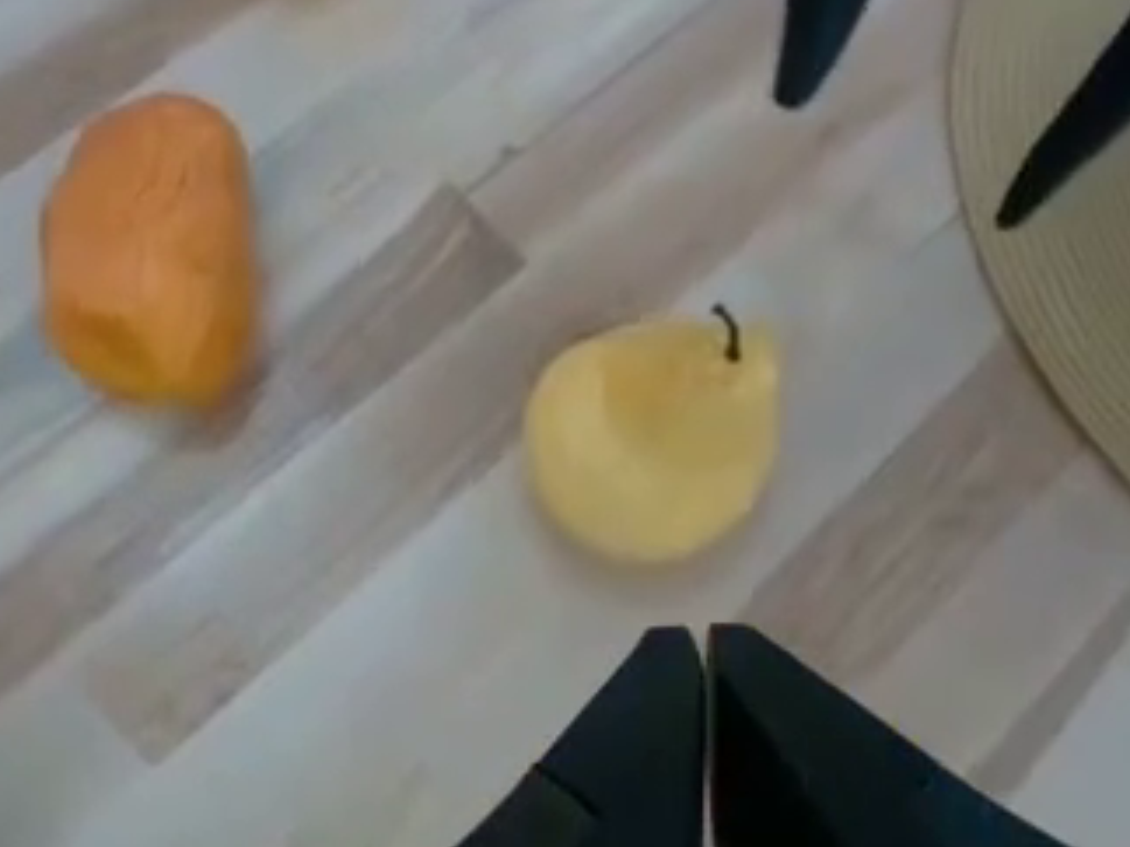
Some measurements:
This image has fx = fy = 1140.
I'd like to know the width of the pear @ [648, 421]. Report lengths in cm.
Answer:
7.3 centimeters.
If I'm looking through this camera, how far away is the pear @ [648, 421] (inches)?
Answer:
12.5 inches.
